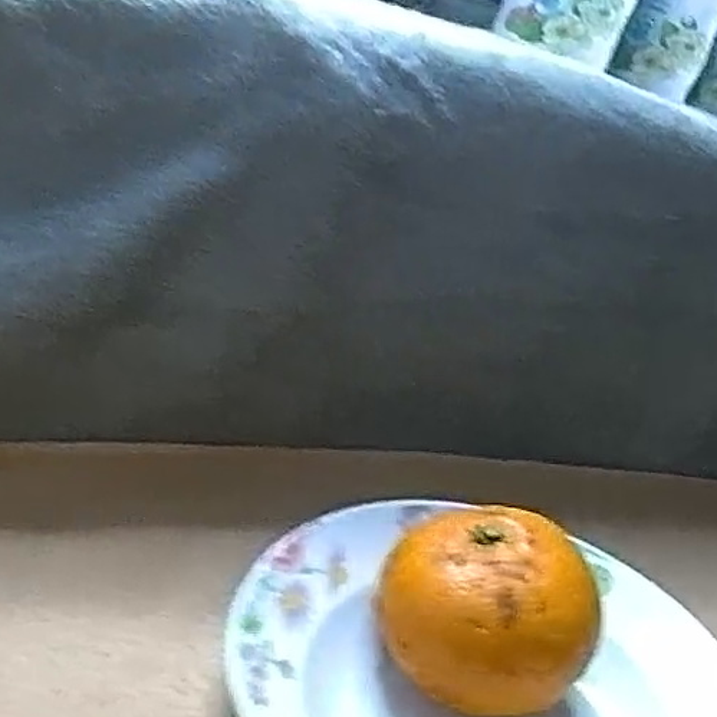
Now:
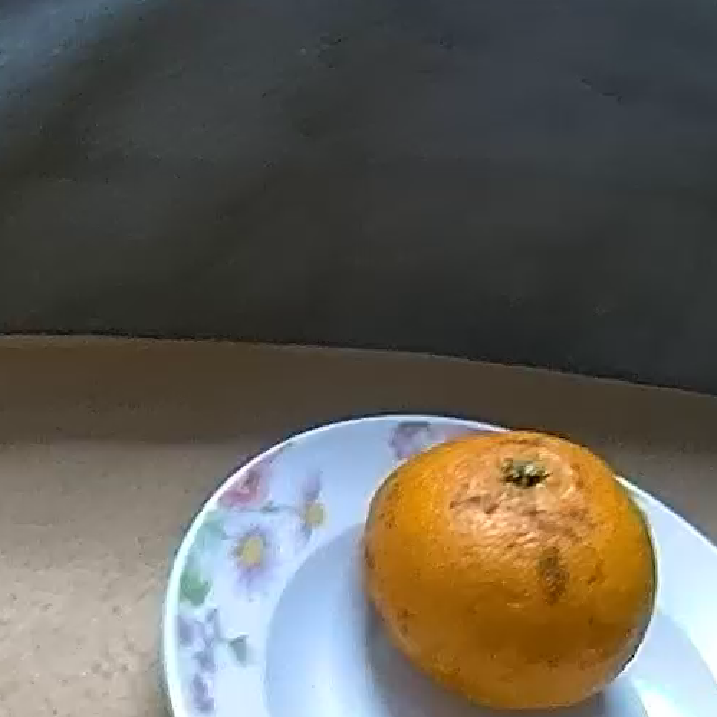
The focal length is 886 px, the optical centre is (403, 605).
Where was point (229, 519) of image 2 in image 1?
[274, 576]
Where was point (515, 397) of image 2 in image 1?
[502, 484]
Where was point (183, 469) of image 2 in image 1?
[240, 544]
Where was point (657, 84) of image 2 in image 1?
[598, 221]
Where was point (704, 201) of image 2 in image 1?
[650, 313]
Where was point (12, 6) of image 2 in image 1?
[98, 192]
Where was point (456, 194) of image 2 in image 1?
[441, 324]
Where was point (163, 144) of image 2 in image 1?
[214, 297]
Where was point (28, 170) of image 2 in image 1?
[114, 317]
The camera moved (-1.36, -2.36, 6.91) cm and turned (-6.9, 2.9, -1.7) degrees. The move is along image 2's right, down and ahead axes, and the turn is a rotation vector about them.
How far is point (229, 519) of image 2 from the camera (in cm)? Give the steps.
In image 1: (274, 576)
Lens distortion: small
Corrected for the turn = (274, 576) rotated by (6.9, -2.9, 1.7) degrees = (229, 463)
Shift in y = 463 - 519 = -56 px
Pixels from centre = 463 - 605 = -142 px
Depth = (focal length * move down - pixels from centre * move ahead) / shift = (886 * (-2.36) - (-142) * 6.91) / (-56) = (-2090.96 - (-981.22)) / (-56) = -1109.74 / (-56) = 19.8 cm
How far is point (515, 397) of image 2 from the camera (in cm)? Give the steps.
In image 1: (502, 484)
Lens distortion: small
Corrected for the turn = (502, 484) rotated by (6.9, -2.9, 1.7) degrees = (464, 376)
Shift in x = 464 - 515 = -51 px
Pixels from centre = 464 - 403 = 61 px
Depth = (focal length * move right - pixels from centre * move ahead) / shift = (886 * (-1.36) - 61 * 6.91) / (-51) = (-1204.96 - 421.51) / (-51) = -1626.47 / (-51) = 31.9 cm
